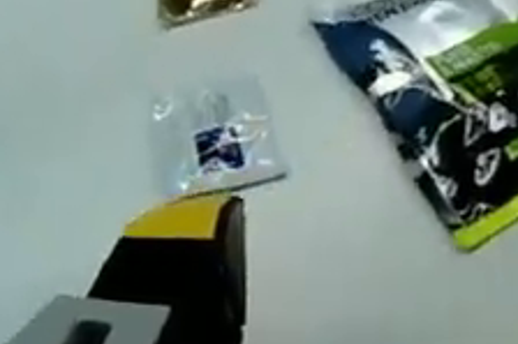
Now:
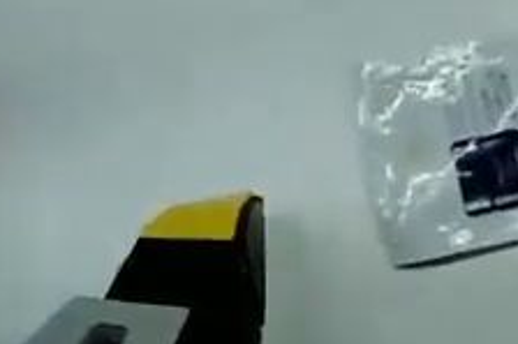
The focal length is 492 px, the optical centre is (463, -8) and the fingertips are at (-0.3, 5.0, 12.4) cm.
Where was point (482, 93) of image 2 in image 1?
[213, 106]
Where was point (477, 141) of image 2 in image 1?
[207, 133]
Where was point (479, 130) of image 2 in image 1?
[208, 127]
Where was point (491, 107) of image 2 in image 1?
[218, 114]
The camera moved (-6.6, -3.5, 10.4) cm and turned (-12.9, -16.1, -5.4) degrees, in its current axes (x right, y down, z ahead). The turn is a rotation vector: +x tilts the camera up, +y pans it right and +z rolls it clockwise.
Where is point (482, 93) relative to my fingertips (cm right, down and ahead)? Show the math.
In image 1: (213, 106)
Lens distortion: too large to triangulate
Depth by eye ≈ 14.7 cm
Right of the camera = (x - centre x) · depth / focal length = (482 - 463) · 14.7 / 492 = 0.6 cm
Down from the camera = (y - centre y) · depth / focal length = (93 - (-8)) · 14.7 / 492 = 3.0 cm
Offset = (right, down, depth) - fingertips = (0.6, 3.0, 14.7) - (-0.3, 5.0, 12.4) = (0.9, -2.0, 2.3) cm
Is that point where the fingertips would close? no
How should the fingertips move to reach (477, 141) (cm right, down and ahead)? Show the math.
In image 1: (207, 133)
Lens distortion: too large to triangulate
Depth by eye ≈ 13.8 cm
Right of the camera = (x - centre x) · depth / focal length = (477 - 463) · 13.8 / 492 = 0.4 cm
Down from the camera = (y - centre y) · depth / focal length = (141 - (-8)) · 13.8 / 492 = 4.2 cm
Offset = (right, down, depth) - fingertips = (0.4, 4.2, 13.8) - (-0.3, 5.0, 12.4) = (0.7, -0.8, 1.4) cm
Is that point where the fingertips would close? maybe
